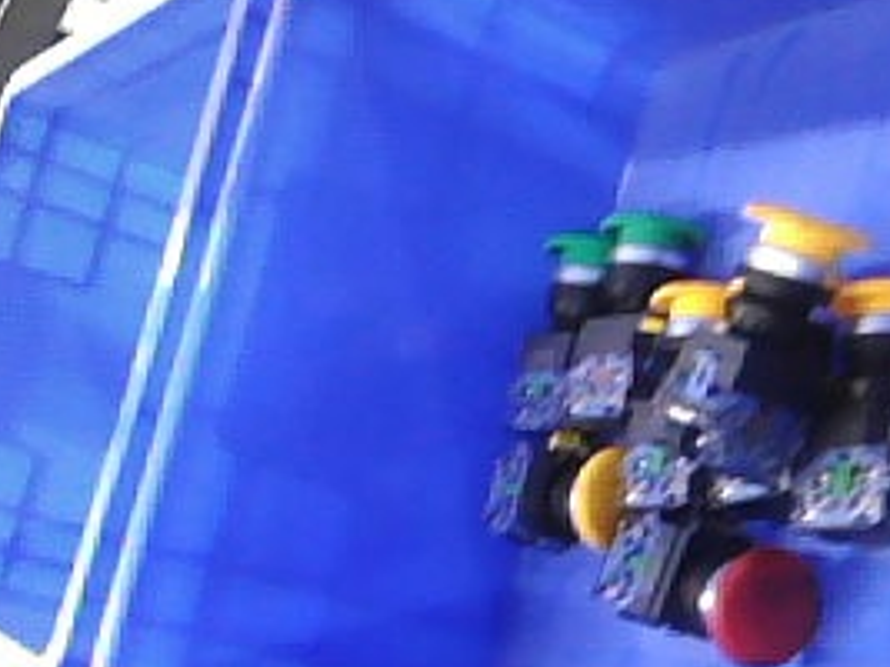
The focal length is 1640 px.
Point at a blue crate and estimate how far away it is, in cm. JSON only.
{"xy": [95, 198], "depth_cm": 101.8}
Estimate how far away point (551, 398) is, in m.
0.618
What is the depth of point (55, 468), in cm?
101.5
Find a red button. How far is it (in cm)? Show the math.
Location: (768, 605)
Edge pixels: (723, 650), (808, 565)
Apparent size = sqrt((808 - 723)**2 + (650 - 565)**2) = 120 px
Real size ~ 3.8 cm
Depth = focal length * real size / apparent size = 1640 * 3.8 / 120 = 51.9 cm
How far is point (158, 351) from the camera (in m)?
0.640
